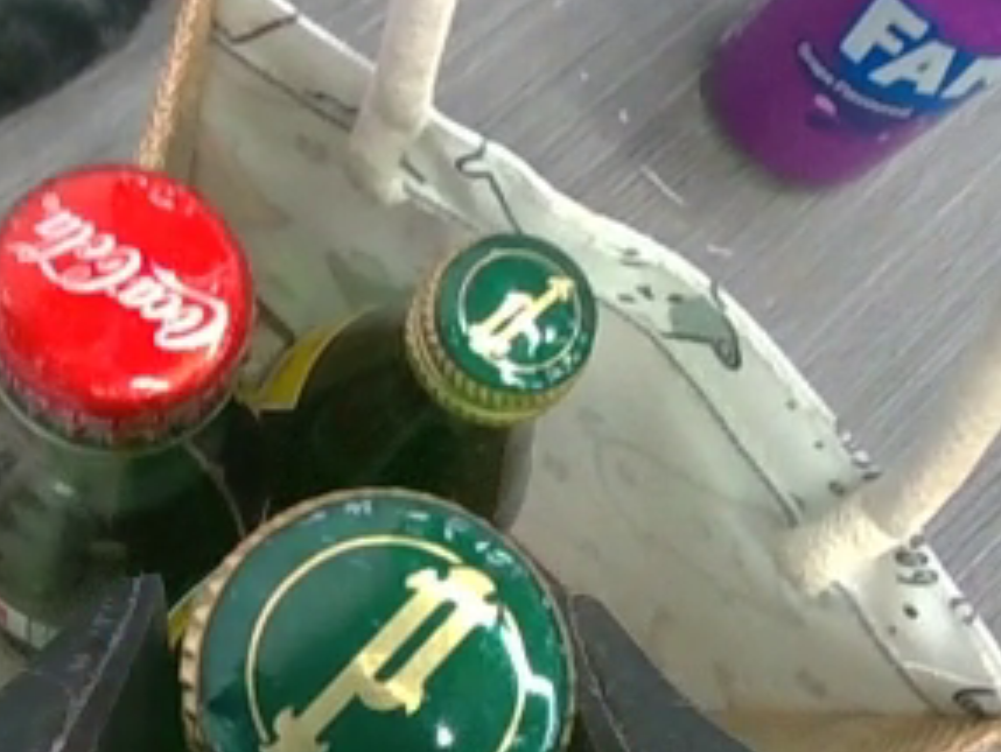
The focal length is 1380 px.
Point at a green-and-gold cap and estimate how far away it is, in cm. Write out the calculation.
Location: (376, 666)
Edges: (183, 687), (572, 687)
Span in pixels = 572 - 183 = 389 px
True span ≈ 3.3 cm
Depth = focal length · true span / span in pixels = 1380 · 3.3 / 389 = 11.7 cm
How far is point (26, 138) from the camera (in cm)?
38.7
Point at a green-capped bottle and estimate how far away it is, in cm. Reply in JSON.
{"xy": [421, 396], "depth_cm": 21.9}
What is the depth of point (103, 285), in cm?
13.1
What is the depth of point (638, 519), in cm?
32.5
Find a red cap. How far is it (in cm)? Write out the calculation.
Location: (120, 285)
Edges: (113, 166), (113, 442)
Span in pixels = 442 - 166 = 276 px
True span ≈ 2.7 cm
Depth = focal length · true span / span in pixels = 1380 · 2.7 / 276 = 13.5 cm
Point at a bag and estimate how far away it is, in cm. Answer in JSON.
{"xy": [701, 494], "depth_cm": 29.2}
